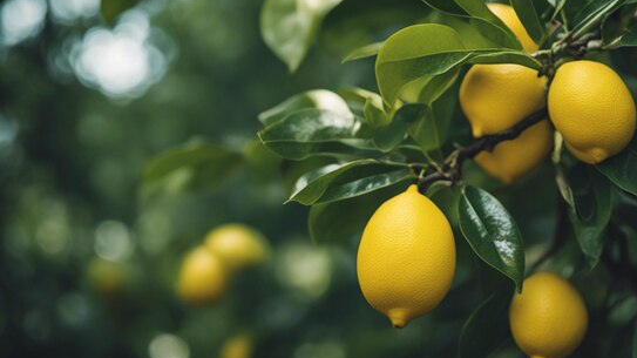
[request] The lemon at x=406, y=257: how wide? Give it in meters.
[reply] 0.059 m.
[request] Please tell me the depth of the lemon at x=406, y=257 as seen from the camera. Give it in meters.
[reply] 0.530 m.
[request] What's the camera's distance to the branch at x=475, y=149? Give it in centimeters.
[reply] 60.1 cm.
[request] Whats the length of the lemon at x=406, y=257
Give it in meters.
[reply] 0.085 m.
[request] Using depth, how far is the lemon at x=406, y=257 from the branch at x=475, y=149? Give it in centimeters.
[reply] 10.7 cm.
